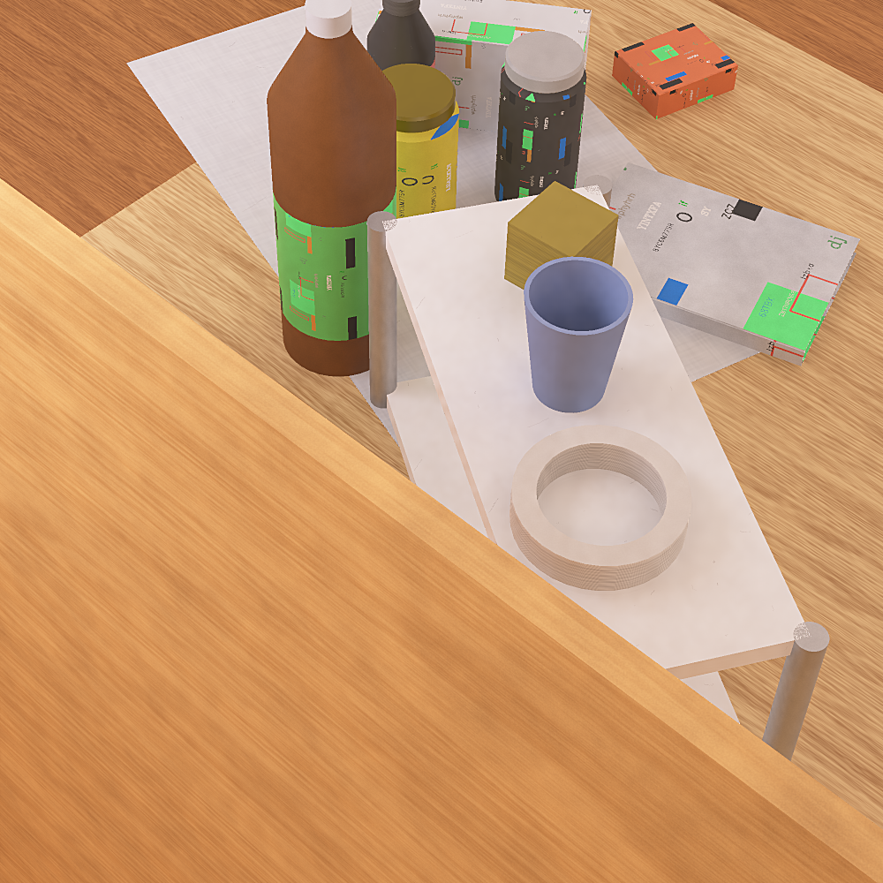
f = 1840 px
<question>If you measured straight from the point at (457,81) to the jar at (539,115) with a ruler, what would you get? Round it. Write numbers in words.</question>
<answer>fifteen centimetres</answer>
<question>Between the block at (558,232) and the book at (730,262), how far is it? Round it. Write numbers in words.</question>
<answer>thirty-three centimetres</answer>
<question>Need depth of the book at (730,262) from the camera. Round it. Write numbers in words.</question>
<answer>one hundred forty-seven centimetres</answer>
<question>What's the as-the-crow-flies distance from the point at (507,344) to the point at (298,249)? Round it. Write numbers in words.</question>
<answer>twenty-one centimetres</answer>
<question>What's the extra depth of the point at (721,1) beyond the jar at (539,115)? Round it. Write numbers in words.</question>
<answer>one hundred forty-five centimetres</answer>
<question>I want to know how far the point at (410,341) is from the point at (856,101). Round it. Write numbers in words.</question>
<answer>forty-nine centimetres</answer>
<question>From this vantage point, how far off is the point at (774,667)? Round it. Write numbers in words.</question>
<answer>one hundred twenty-four centimetres</answer>
